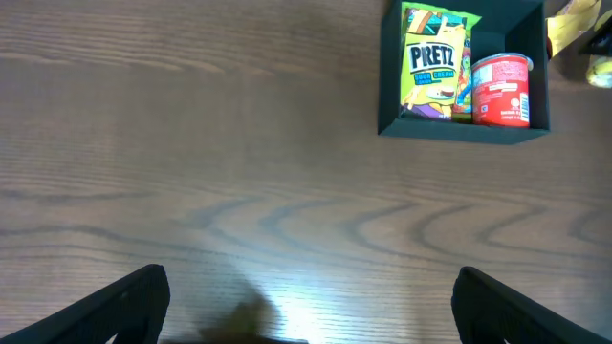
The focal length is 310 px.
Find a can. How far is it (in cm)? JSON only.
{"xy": [500, 71], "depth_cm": 40.4}
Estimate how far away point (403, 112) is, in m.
0.398
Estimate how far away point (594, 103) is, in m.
0.486
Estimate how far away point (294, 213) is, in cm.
43.6
